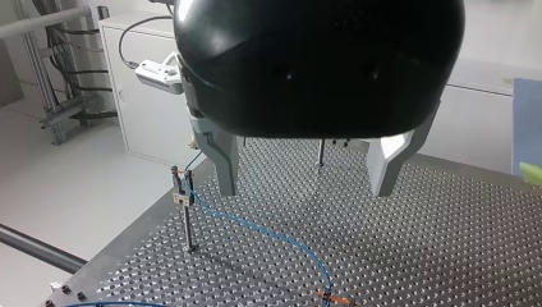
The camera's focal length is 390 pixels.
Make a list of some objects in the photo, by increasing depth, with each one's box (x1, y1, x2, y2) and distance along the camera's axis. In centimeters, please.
black pipe: [0, 224, 87, 274], 67.8 cm
blue tube: [190, 191, 334, 293], 72.6 cm
white cabinet: [421, 86, 513, 174], 132.2 cm
white cabinet: [101, 14, 197, 166], 197.8 cm
metal frame: [0, 0, 95, 146], 216.0 cm
black pipe: [70, 111, 118, 119], 236.2 cm

